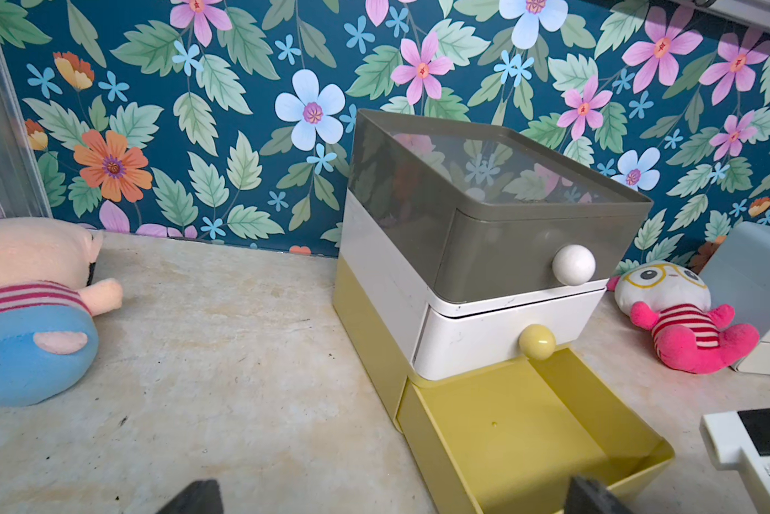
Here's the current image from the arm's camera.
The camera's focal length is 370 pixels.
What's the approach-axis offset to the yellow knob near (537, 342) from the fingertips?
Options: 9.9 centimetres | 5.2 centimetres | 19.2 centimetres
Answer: 19.2 centimetres
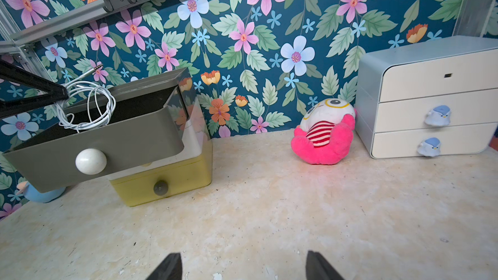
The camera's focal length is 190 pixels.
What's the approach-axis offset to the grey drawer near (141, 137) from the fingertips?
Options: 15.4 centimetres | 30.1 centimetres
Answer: 15.4 centimetres
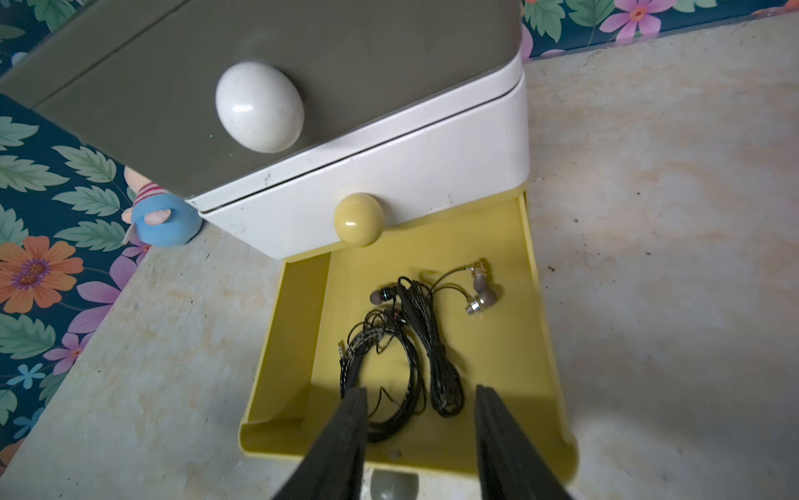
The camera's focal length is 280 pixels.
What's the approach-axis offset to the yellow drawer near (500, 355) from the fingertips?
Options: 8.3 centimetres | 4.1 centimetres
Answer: 8.3 centimetres
